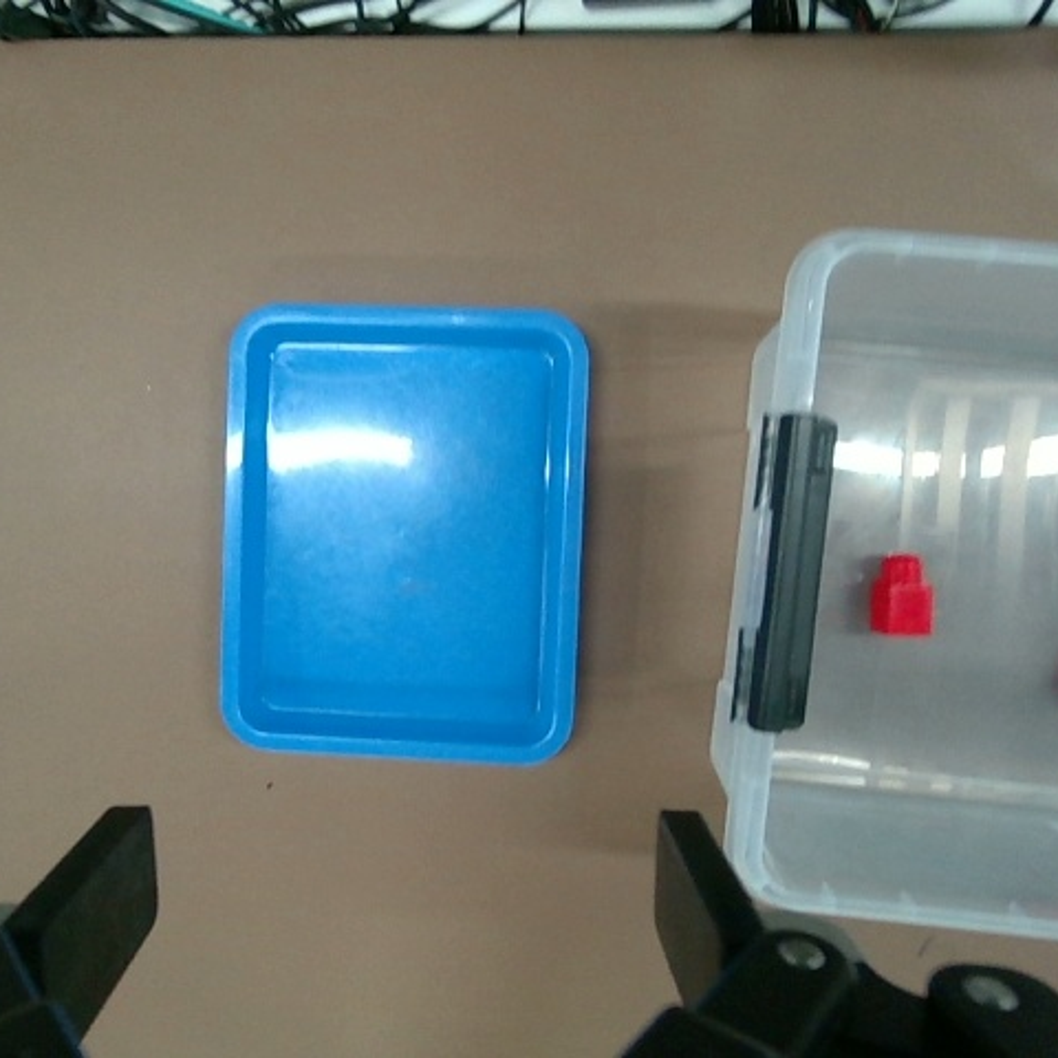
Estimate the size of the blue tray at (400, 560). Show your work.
Real span ≈ 32.9 cm
Edges: (393, 754), (411, 309)
Span in pixels = √((411 − 393)² + (754 − 309)²) = 445 px
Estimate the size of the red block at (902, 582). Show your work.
Real span ≈ 5.7 cm
Edges: (902, 554), (902, 633)
Span in pixels = 633 − 554 = 79 px
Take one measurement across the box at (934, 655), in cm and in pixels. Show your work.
Real span ≈ 38.4 cm
Edges: (934, 236), (934, 922)
Span in pixels = 922 − 236 = 686 px
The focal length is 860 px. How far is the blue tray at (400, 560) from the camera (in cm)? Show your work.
Depth = focal length × real span / span in pixels = 860 × 32.9 / 445 = 63.6 cm
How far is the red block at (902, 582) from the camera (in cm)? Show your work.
Depth = focal length × real span / span in pixels = 860 × 5.7 / 79 = 62.1 cm
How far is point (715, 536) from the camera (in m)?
0.643
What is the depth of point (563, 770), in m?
0.657
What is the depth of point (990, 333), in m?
0.584
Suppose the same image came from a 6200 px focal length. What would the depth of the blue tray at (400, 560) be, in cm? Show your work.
Depth = focal length × real span / span in pixels = 6200 × 32.9 / 445 = 458.4 cm
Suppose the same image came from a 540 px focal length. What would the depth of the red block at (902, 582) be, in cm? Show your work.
Depth = focal length × real span / span in pixels = 540 × 5.7 / 79 = 39.0 cm
